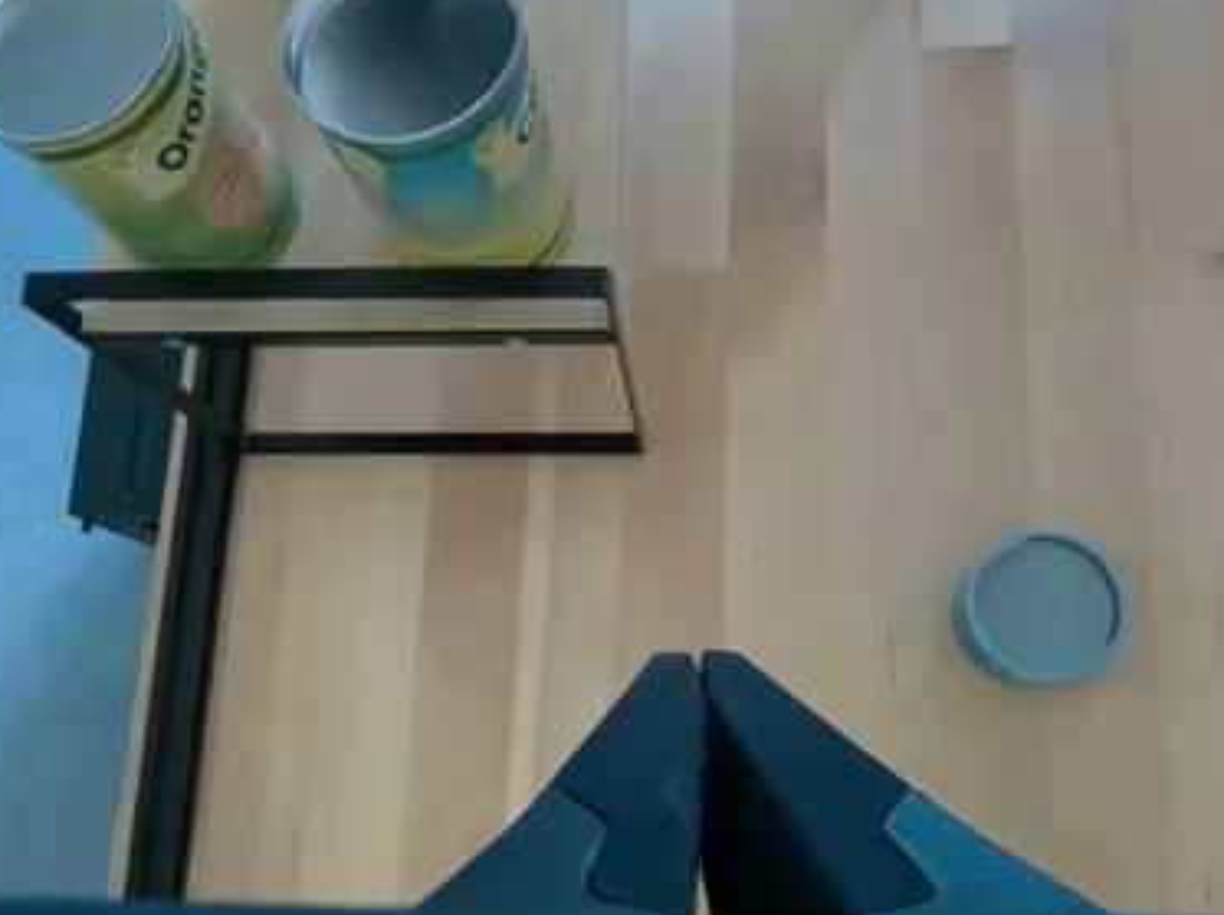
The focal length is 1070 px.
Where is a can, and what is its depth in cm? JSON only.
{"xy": [90, 77], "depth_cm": 30.3}
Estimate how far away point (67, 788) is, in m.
1.361
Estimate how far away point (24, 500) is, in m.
1.463
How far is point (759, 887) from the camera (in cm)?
7.8
